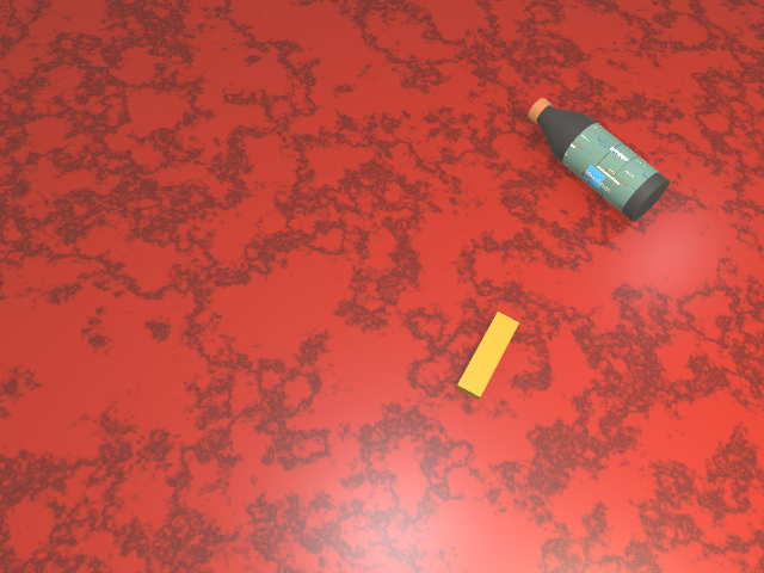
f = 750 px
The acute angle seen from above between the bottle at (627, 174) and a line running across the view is 49 degrees.
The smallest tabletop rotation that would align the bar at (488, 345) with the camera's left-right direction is 61 degrees.
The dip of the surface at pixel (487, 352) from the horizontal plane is 0 degrees.
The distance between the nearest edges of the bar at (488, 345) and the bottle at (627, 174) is 20 centimetres.
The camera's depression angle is 58 degrees.
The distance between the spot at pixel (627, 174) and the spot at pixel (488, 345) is 26 centimetres.
